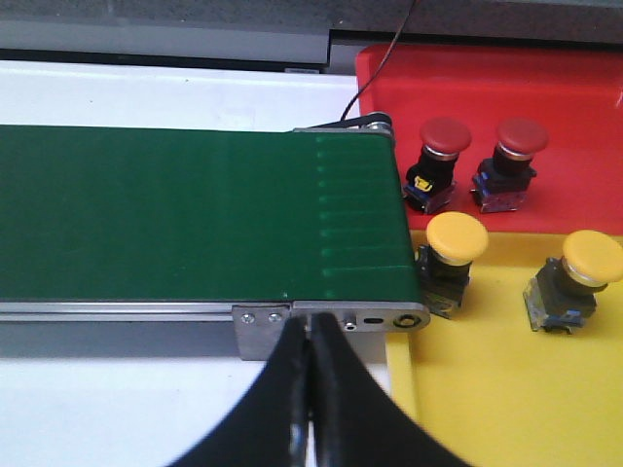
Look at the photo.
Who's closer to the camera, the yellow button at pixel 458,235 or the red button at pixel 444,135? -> the yellow button
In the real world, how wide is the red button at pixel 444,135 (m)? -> roughly 0.036m
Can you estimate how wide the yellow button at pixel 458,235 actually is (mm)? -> roughly 35mm
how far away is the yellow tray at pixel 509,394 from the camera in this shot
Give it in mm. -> roughly 311mm
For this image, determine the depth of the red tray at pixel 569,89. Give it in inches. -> roughly 20.8in
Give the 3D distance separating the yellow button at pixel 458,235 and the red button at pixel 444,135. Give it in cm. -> roughly 9.4cm
